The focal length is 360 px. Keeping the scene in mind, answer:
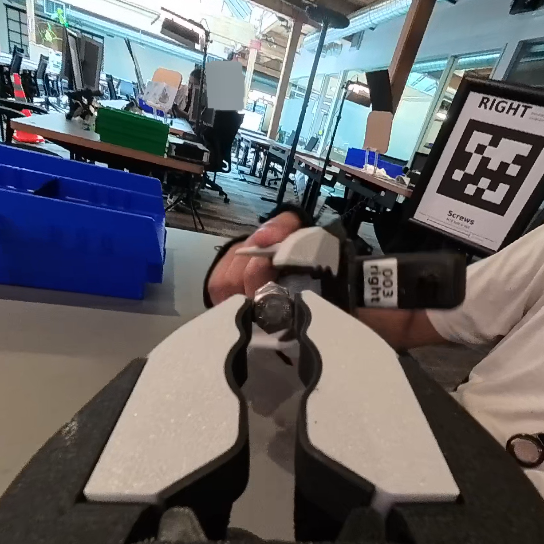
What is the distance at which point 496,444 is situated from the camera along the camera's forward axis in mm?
66

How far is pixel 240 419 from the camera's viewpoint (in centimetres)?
7.2

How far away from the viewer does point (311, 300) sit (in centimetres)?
11.9

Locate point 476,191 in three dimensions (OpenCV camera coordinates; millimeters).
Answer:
(441, -163, 795)

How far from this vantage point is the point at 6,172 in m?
0.514

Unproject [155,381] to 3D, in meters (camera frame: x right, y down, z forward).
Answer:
(-0.028, 0.027, 0.083)

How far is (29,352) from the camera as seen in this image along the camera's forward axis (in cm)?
29.5

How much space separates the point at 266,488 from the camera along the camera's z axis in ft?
0.739

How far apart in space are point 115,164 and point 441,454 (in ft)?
6.149

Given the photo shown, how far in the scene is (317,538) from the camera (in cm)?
19.9

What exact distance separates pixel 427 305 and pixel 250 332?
19.9 cm

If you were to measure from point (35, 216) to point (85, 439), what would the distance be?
352 mm

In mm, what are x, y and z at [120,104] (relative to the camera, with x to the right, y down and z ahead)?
(-1130, -1216, 2932)

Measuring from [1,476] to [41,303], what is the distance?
0.685 feet

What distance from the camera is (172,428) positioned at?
7.0 centimetres

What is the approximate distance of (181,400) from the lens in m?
0.078
